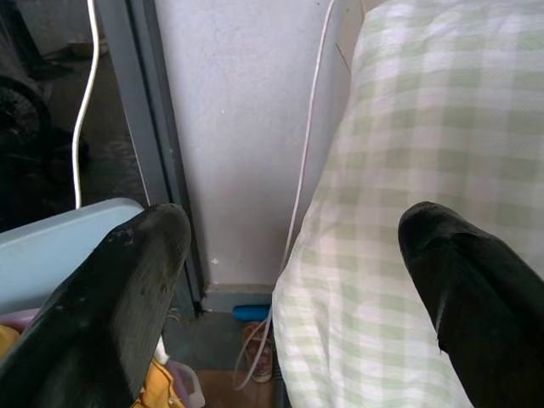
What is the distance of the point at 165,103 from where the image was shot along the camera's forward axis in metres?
0.68

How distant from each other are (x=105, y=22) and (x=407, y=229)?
2.132 feet

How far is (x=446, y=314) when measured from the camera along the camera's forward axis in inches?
3.18

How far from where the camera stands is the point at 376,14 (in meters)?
0.23

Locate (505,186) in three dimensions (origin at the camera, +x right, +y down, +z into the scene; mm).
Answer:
(111, -7, 166)

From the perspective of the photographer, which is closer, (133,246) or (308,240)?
(133,246)

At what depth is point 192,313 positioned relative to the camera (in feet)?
3.24

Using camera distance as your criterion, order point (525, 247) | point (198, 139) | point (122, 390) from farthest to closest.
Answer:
point (198, 139) > point (525, 247) > point (122, 390)

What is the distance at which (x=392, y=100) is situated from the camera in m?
0.20

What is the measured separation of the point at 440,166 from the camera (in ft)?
0.57

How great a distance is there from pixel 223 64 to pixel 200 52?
0.05 meters

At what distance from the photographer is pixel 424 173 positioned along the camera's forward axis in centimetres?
17.8

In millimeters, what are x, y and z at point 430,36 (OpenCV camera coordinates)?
(88, -94, 195)

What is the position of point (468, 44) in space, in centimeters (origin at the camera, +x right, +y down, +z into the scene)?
(10.2, -8.3, 18.2)

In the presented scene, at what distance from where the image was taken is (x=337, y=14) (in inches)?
23.52

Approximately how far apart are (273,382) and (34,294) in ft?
2.17

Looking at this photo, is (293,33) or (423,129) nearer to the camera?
(423,129)

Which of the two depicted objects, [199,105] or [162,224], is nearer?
[162,224]

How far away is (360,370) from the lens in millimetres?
230

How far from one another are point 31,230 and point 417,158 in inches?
15.06

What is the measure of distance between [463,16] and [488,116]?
69mm

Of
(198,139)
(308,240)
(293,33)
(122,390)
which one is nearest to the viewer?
(122,390)

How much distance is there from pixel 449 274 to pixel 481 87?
0.13m
